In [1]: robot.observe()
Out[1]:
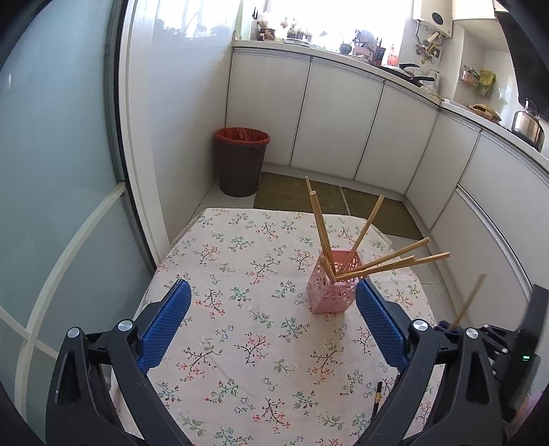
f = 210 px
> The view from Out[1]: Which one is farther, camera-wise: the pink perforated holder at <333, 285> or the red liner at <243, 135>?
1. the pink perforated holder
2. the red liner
2.
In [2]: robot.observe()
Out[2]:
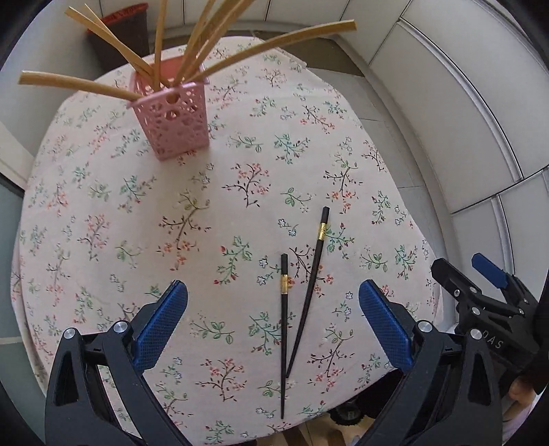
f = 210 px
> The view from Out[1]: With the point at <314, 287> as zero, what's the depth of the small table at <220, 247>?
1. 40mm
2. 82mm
2.
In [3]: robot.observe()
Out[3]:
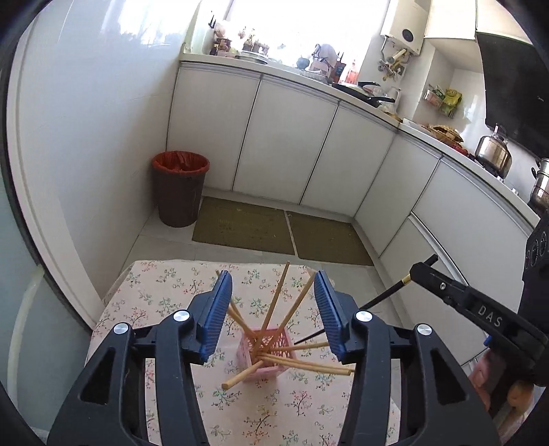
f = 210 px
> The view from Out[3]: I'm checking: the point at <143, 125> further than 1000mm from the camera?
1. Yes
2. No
2.
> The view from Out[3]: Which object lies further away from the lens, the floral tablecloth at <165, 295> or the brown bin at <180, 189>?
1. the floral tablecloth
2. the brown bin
2.
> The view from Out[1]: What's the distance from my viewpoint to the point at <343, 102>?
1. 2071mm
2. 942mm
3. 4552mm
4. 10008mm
2.
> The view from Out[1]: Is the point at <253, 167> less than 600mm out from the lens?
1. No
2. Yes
1.
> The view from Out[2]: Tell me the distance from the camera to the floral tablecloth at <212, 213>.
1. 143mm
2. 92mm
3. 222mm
3.
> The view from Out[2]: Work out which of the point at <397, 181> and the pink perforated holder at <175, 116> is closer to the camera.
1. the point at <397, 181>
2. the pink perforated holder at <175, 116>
2.
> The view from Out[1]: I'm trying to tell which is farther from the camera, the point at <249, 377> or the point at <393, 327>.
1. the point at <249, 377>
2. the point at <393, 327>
1.
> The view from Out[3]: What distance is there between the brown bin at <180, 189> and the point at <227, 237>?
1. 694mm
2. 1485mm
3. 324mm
3.
